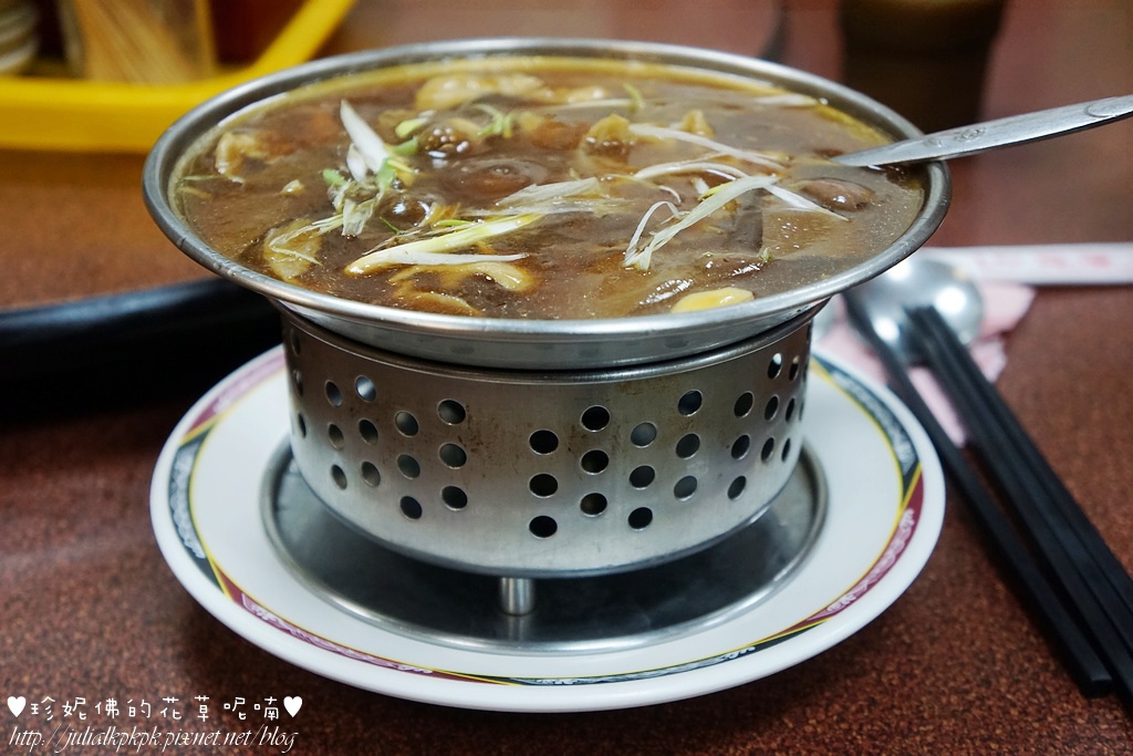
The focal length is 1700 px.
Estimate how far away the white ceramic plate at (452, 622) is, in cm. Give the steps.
Edges: (151, 523), (942, 528)
Actual size ≈ 24.9 cm
Size in pixels = √((942 - 151)² + (528 - 523)²) = 791 px
Distance from the camera = focal length × actual size / size in pixels = 1700 × 24.9 / 791 = 53.5 cm
